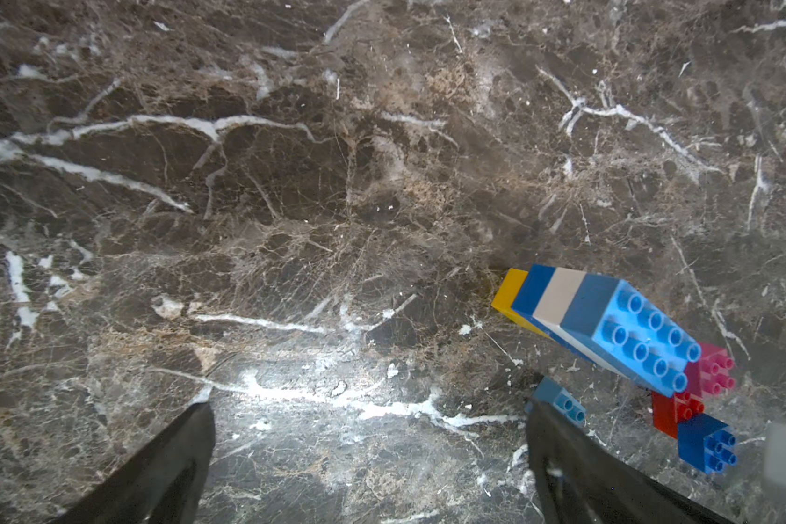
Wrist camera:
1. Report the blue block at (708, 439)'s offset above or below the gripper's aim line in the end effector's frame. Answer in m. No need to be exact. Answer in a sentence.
The gripper should go 0.17 m down.
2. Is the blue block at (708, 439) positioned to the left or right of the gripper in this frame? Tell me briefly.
Right, that's it.
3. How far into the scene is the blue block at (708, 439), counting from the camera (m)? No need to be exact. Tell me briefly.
0.26 m, roughly.
